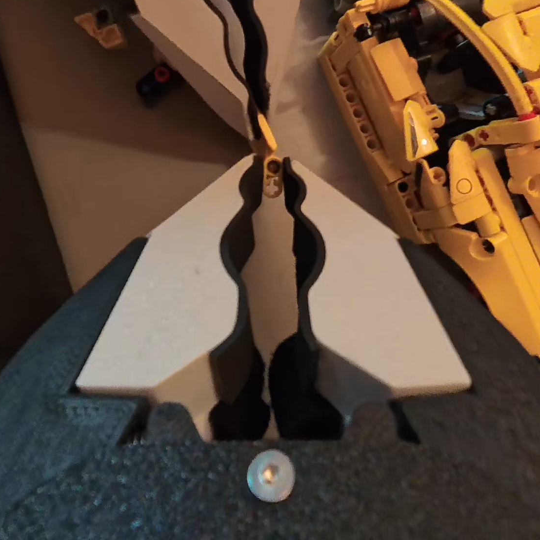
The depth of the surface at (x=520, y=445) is 6.1 cm.
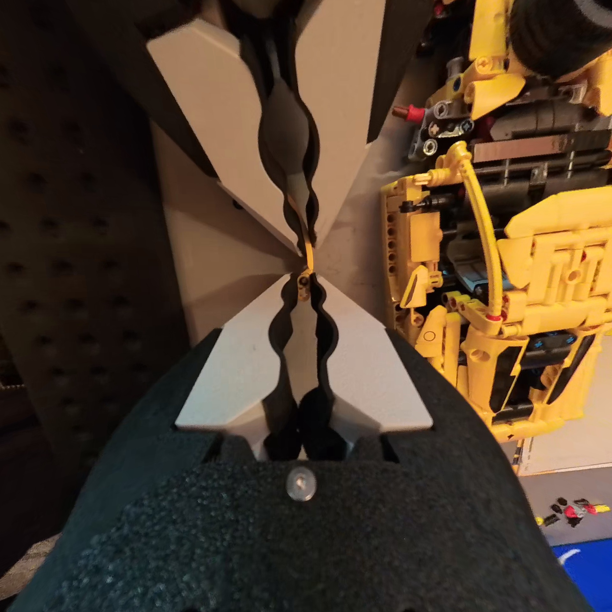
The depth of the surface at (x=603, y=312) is 12.1 cm.
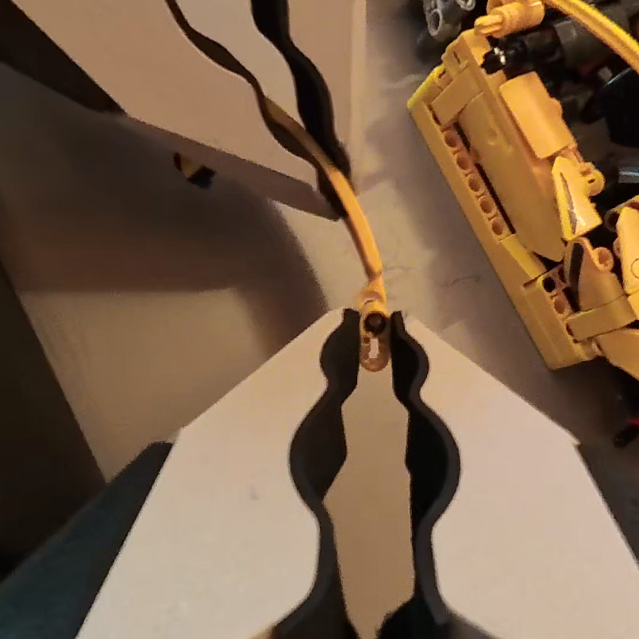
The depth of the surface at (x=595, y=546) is 7.3 cm.
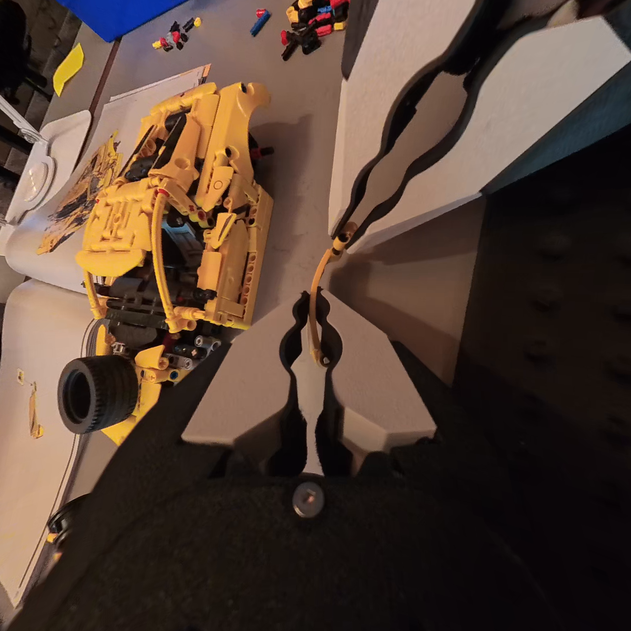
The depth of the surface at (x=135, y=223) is 15.3 cm.
